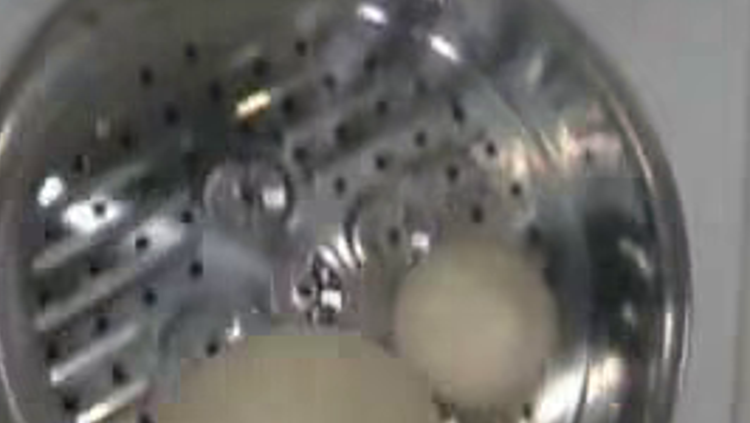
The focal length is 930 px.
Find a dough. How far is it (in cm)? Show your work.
Position in the image: (475, 300)
Edges: (421, 263), (541, 383)
Size in pixels = sqrt((541 - 421)^2 + (383 - 263)^2) = 170 px
Physical size ≈ 7.4 cm
Distance = focal length * physical size / size in pixels = 930 * 7.4 / 170 = 40.5 cm
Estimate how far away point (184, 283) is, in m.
0.422
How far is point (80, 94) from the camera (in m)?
0.427
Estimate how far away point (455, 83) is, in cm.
45.4
